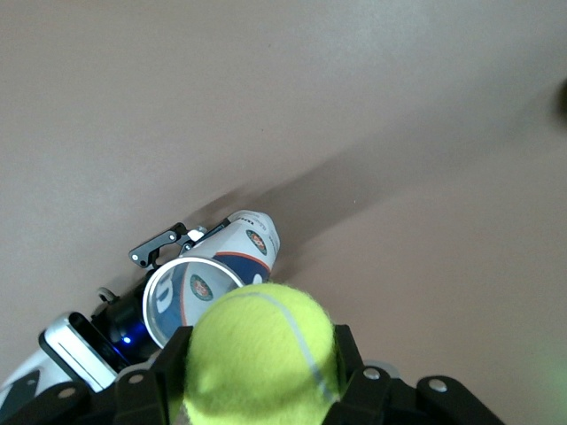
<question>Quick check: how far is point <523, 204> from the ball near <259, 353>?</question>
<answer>My estimate is 42.1 cm.</answer>
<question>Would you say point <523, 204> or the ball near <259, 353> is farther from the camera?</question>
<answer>Probably point <523, 204>.</answer>
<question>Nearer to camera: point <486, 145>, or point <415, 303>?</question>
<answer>It's point <486, 145>.</answer>
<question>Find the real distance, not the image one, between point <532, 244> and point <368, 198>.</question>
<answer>It's about 21.7 cm.</answer>
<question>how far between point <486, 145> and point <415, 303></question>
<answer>That's roughly 21.6 cm.</answer>
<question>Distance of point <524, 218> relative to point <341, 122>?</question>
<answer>Around 25.5 cm, point to point.</answer>
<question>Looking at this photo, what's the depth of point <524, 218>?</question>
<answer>41.6 cm from the camera.</answer>
